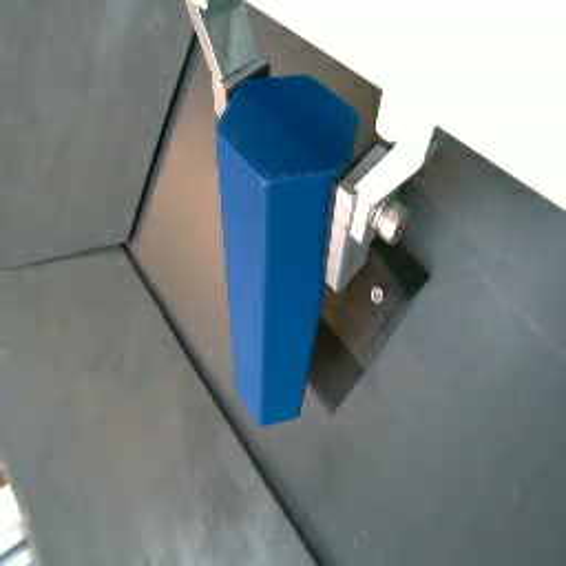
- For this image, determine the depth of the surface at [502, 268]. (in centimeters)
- about 23.1 centimeters
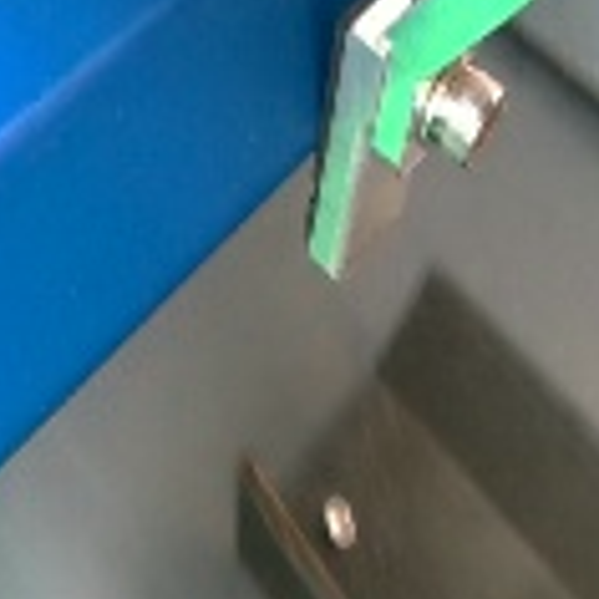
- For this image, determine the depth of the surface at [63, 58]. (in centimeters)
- about 10.0 centimeters
